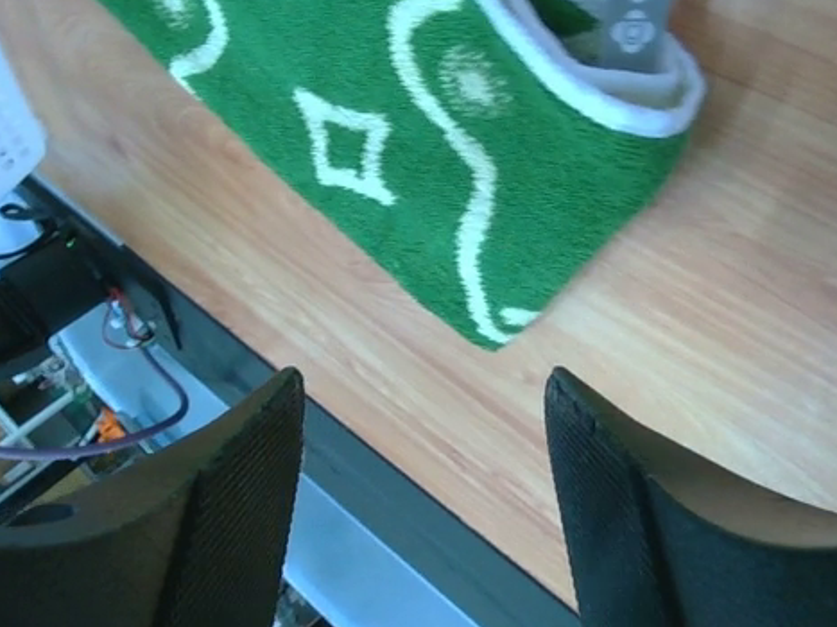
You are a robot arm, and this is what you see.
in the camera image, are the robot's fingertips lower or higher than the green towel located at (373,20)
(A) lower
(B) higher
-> A
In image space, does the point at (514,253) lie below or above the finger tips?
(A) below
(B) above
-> B
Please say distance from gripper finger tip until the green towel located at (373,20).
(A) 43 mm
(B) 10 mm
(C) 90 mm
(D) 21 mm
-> C
